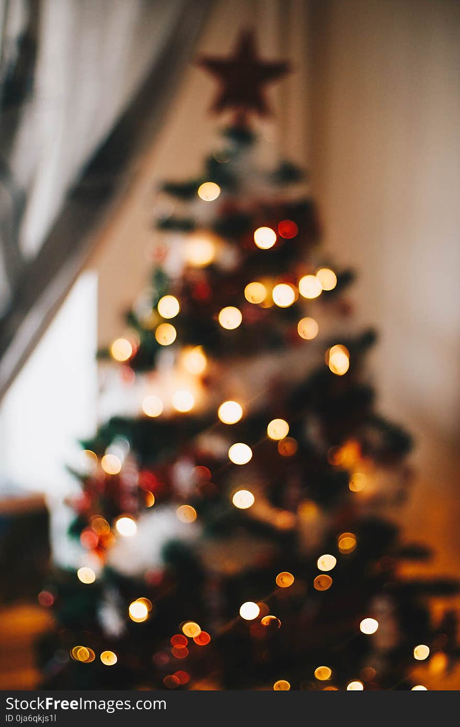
Query: The star tree topper @ column 243, row 77 less wide than 1 foot?
Result: yes
